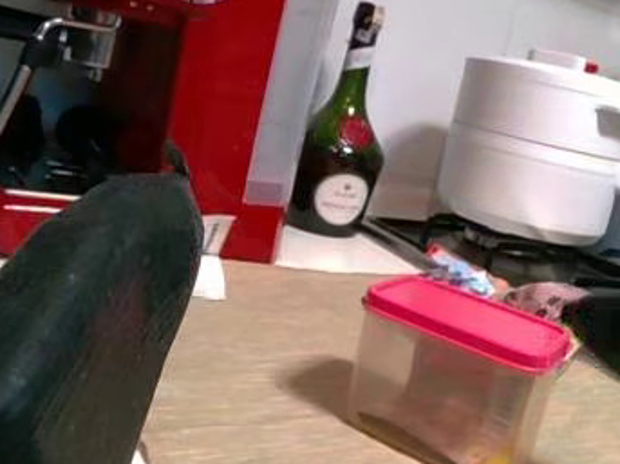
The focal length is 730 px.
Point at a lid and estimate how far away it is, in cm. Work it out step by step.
Pixel: (497, 331)
Opposite edges: (373, 285), (564, 357)
Apparent size = sqrt((564 - 373)^2 + (357 - 285)^2) = 204 px
True size: about 9.3 cm
Depth = focal length * true size / apparent size = 730 * 9.3 / 204 = 33.3 cm
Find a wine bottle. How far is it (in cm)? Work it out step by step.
Pixel: (340, 159)
Opposite edges: (325, 232), (375, 5)
Apparent size = sqrt((375 - 325)^2 + (232 - 5)^2) = 232 px
True size: about 23.5 cm
Depth = focal length * true size / apparent size = 730 * 23.5 / 232 = 73.9 cm
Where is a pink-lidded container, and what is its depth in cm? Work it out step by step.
Pixel: (458, 371)
Opposite edges: (360, 339), (541, 416)
Apparent size = sqrt((541 - 360)^2 + (416 - 339)^2) = 197 px
True size: about 8.9 cm
Depth = focal length * true size / apparent size = 730 * 8.9 / 197 = 33.0 cm
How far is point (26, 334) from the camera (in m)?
0.060
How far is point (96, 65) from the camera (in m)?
0.546
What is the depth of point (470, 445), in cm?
31.9
